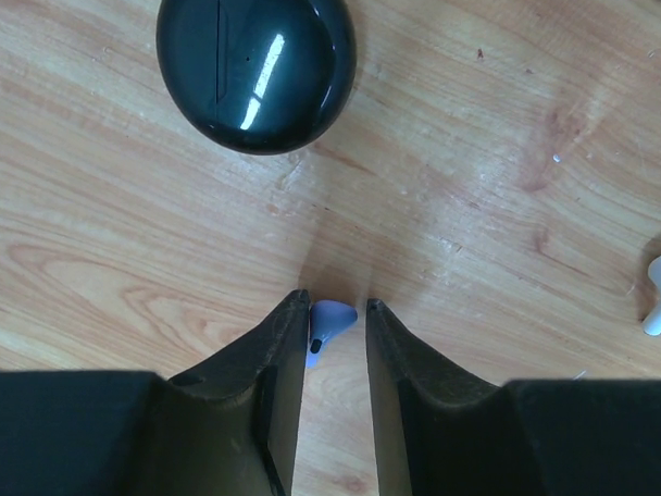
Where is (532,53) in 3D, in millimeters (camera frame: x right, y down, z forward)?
(54, -51, 111)

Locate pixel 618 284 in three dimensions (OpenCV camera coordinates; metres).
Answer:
(0.096, 0.012, 0.139)

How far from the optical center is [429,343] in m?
0.157

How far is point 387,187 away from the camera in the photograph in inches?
5.18

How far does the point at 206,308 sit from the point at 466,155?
106 millimetres

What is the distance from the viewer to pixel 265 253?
5.76 inches

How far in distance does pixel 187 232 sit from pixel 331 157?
5.6 centimetres

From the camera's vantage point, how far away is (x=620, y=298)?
0.141 m

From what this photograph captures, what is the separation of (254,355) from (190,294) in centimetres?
7.6

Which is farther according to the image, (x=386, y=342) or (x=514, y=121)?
(x=514, y=121)

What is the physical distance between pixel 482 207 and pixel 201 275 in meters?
0.098

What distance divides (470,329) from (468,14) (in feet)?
0.331

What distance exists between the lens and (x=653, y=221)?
12.8 cm

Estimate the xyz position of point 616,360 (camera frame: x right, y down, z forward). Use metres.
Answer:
(0.105, 0.041, 0.153)

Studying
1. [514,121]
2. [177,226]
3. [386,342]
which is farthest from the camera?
[177,226]

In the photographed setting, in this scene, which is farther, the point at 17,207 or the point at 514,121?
the point at 17,207

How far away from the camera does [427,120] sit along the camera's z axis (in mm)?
121

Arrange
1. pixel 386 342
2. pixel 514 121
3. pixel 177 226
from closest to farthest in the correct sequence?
pixel 386 342 < pixel 514 121 < pixel 177 226

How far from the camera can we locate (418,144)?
0.125 meters

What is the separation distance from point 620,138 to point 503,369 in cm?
8.9

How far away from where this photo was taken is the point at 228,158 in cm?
13.2

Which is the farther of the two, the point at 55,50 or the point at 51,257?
the point at 51,257

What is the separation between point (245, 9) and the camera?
0.095 meters
